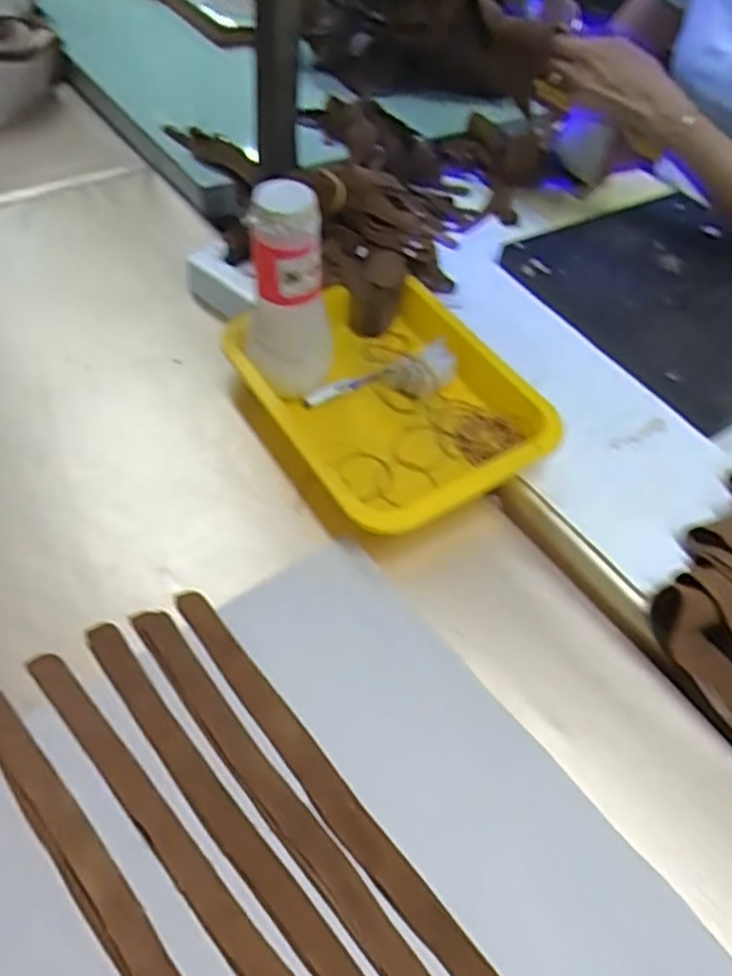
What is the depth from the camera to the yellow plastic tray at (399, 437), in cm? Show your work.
Opposite edges: (323, 291), (483, 496)
Physical size across the view ≈ 21.7 cm
Size in pixels = √((483 - 323)² + (496 - 291)²) = 260 px
Focal length ≈ 710 px
Depth = focal length · physical size / size in pixels = 710 · 21.7 / 260 = 59.3 cm
